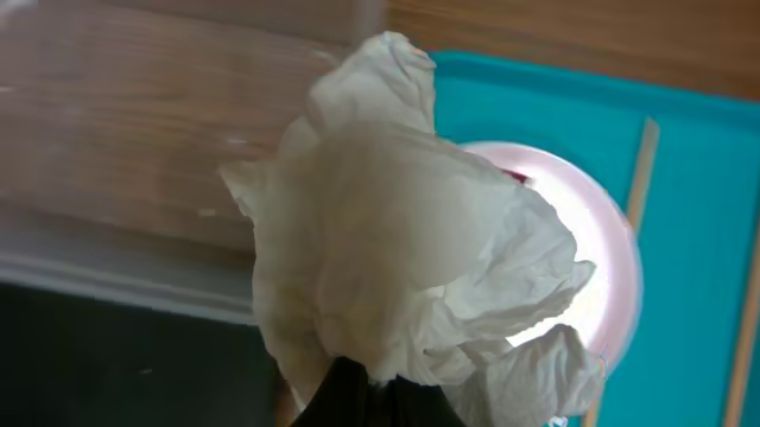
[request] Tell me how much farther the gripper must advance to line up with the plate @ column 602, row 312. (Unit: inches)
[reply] Still 5.2 inches.
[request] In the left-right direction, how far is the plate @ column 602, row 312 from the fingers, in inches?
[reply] For the plate @ column 602, row 312: 5.9 inches to the right.
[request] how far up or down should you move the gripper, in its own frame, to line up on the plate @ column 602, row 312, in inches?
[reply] The TCP, moving up or down in the tool frame to center on the plate @ column 602, row 312, needs to go 3.9 inches down.
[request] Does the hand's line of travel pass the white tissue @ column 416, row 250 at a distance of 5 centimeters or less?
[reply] Yep.
